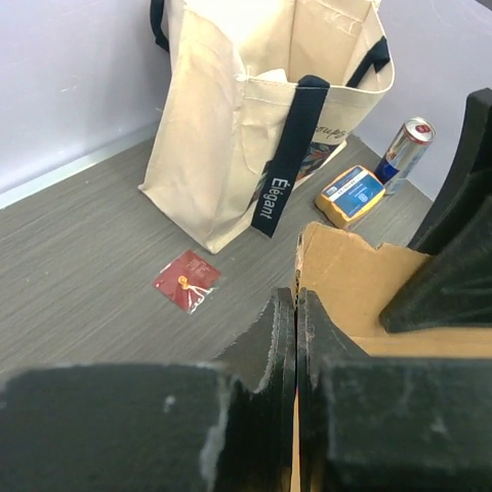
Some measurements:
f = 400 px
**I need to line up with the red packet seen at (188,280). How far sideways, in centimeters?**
14.5cm left

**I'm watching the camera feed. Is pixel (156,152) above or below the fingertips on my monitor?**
above

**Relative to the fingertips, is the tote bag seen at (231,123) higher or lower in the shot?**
higher

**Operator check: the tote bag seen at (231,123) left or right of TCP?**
left

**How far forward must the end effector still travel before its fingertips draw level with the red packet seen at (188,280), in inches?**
8.8in

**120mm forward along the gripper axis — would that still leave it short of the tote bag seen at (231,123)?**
yes

